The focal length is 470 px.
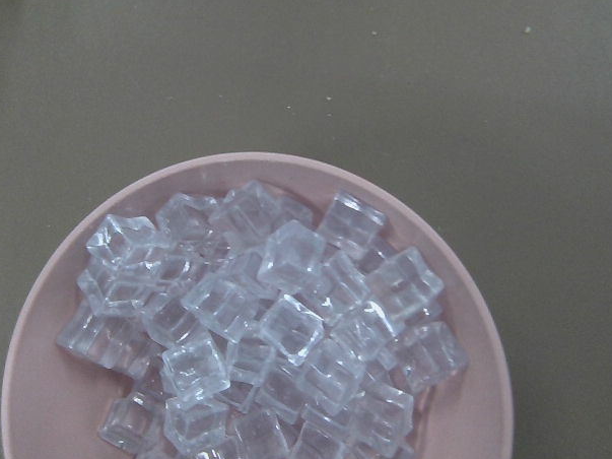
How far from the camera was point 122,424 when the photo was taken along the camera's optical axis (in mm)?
234

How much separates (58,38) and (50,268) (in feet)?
0.61

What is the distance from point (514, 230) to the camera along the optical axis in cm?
28.0

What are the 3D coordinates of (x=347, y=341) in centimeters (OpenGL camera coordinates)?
(1.9, -5.1, -21.4)

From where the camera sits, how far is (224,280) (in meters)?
0.22

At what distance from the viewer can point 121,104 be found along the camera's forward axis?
0.975 feet

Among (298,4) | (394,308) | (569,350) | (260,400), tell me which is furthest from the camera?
(298,4)

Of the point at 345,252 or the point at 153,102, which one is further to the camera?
the point at 153,102

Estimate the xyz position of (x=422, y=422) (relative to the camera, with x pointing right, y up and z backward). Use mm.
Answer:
(58, -96, -235)

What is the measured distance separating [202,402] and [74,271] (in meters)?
0.09

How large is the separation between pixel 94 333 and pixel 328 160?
16.0 cm

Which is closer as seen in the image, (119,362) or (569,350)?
(119,362)

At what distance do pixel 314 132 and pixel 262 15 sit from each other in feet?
0.27

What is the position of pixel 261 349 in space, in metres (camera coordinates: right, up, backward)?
(-0.021, -0.057, -0.223)

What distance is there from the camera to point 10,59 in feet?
0.99

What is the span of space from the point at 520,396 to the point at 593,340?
0.174ft

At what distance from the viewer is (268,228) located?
0.713 ft

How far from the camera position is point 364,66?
0.29m

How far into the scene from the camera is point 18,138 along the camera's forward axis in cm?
29.9

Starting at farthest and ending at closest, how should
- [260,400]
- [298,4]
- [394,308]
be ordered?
[298,4] → [260,400] → [394,308]

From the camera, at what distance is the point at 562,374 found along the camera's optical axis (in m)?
0.27

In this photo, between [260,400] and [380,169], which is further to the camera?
[380,169]

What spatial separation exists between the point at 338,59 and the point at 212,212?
0.454 ft
